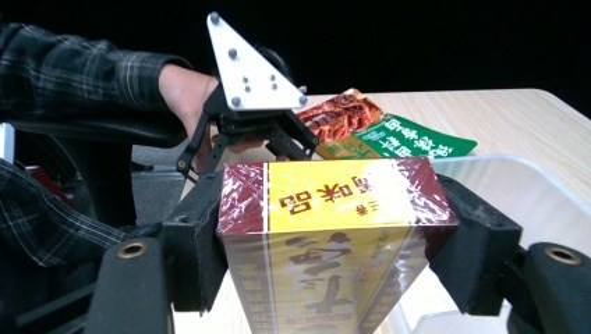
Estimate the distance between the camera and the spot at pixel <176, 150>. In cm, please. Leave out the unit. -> 147
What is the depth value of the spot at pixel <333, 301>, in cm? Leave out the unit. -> 11
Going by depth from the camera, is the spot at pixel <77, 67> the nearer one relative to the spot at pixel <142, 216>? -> yes
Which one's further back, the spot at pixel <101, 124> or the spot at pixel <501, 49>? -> spot at pixel <501, 49>
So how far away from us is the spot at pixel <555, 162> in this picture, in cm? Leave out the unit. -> 39
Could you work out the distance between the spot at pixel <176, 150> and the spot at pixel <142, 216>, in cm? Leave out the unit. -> 41
